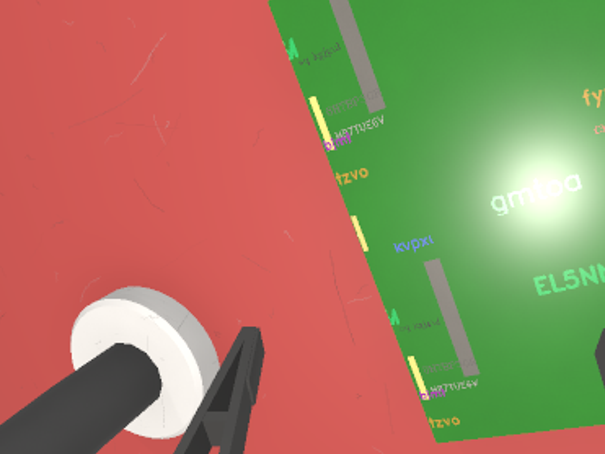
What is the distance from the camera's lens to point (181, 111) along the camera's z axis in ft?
1.059

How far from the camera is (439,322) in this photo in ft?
0.892

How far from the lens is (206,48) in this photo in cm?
30.6

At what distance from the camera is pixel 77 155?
1.187ft

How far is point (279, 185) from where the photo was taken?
0.311m

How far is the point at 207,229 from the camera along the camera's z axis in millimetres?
338

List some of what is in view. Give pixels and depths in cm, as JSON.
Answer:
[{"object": "book", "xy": [532, 155], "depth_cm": 23.3}]

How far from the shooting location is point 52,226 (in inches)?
15.25

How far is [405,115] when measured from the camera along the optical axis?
0.824 feet
